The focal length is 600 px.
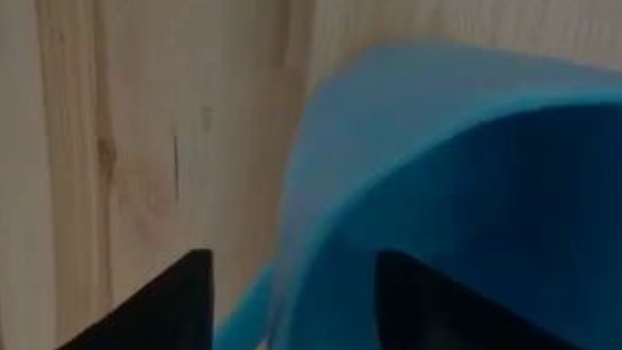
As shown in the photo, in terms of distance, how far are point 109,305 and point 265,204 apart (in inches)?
2.98

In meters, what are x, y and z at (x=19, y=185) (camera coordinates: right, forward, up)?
(-0.106, 0.207, -0.004)

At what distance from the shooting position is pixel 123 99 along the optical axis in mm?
199

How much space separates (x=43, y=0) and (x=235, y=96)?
7.0cm

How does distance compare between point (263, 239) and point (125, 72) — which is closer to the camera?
point (125, 72)

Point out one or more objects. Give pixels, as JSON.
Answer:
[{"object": "blue mug", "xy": [542, 264]}]

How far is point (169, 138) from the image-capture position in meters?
0.205

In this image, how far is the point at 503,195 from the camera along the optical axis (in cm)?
17.6

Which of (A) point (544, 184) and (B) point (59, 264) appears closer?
(A) point (544, 184)

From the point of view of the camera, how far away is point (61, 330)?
23.0cm

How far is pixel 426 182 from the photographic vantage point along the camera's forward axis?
0.575 feet

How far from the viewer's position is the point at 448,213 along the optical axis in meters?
0.179

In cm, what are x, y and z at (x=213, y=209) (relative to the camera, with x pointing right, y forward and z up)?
(-3.6, 21.6, -1.3)

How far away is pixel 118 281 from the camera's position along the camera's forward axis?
0.224 m

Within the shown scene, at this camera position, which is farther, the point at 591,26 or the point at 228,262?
the point at 228,262

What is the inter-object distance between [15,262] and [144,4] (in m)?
0.111

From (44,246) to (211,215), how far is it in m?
0.066

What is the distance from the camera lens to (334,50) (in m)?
0.184
